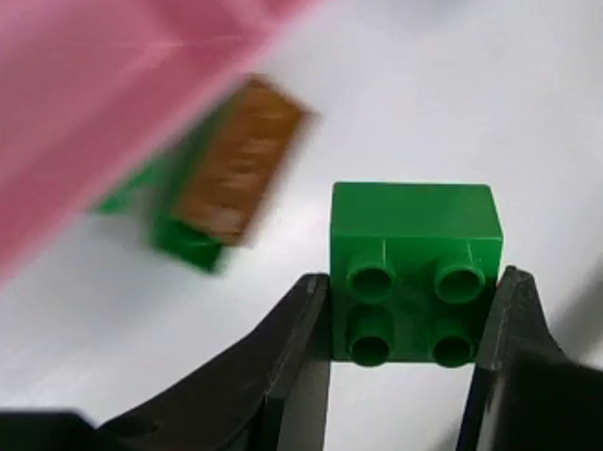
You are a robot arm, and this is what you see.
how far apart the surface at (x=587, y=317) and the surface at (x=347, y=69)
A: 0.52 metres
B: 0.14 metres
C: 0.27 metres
C
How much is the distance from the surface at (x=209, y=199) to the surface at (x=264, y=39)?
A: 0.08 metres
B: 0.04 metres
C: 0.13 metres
A
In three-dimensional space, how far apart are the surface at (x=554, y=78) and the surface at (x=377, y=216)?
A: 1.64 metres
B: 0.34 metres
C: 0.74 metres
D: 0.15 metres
B
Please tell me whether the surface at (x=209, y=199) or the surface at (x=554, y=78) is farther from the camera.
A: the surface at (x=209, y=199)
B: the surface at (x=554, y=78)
B
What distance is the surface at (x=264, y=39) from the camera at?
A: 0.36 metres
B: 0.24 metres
B
